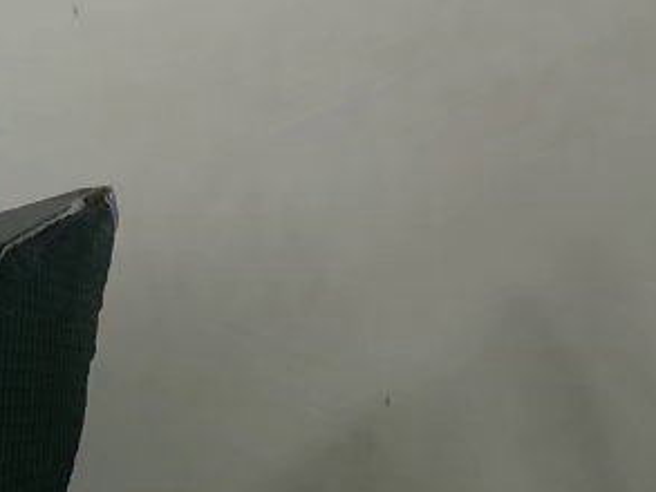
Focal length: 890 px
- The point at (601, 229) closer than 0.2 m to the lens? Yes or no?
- Yes
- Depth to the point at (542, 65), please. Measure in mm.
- Around 159 mm.
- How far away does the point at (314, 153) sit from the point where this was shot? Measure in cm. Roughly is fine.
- That's 16 cm.
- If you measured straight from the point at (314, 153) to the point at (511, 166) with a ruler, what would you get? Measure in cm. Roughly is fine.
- Just about 3 cm.
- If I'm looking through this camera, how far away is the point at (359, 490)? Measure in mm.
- The point at (359, 490) sits about 120 mm away.
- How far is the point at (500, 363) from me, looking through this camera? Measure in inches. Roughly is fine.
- That's 5 in.
